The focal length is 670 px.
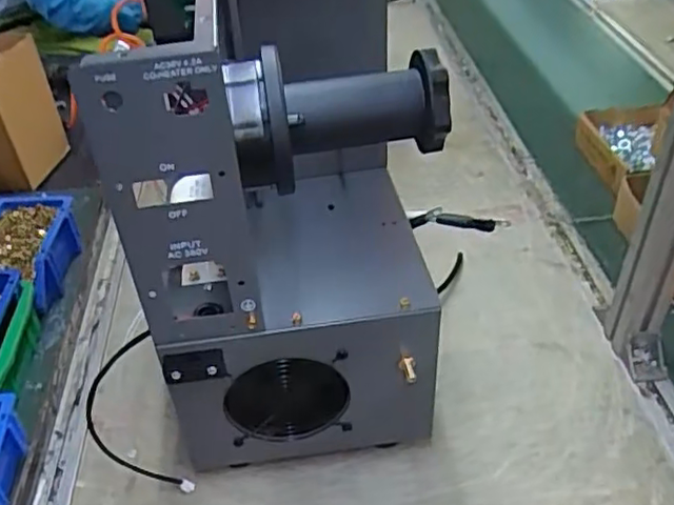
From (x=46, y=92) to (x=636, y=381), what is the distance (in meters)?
0.932

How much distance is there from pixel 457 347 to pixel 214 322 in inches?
15.14

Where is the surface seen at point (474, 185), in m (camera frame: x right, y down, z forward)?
(0.216, -0.106, 1.099)

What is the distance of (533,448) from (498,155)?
0.576 meters

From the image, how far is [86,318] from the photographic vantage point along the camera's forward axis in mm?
871

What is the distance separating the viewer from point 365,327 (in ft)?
1.851

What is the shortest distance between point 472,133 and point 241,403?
756 mm

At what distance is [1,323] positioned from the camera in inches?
29.62

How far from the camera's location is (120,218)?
465 mm

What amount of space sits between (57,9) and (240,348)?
1.273m

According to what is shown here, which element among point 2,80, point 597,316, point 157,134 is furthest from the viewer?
point 2,80

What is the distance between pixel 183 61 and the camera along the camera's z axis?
0.389m

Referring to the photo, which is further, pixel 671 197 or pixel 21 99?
pixel 21 99

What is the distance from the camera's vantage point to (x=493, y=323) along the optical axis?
0.855 metres

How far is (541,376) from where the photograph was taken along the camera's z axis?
77.7 centimetres

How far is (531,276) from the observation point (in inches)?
36.19

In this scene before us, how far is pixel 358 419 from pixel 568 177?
67.7 cm

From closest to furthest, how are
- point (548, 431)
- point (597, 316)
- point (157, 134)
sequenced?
point (157, 134), point (548, 431), point (597, 316)

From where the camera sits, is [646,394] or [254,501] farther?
[646,394]

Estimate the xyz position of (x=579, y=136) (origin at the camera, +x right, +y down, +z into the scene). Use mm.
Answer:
(381, -184, 1109)

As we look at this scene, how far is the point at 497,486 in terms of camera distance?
669mm

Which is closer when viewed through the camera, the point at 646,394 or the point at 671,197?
the point at 671,197

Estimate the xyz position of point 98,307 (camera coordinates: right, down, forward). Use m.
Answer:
(-0.322, 0.075, 0.885)
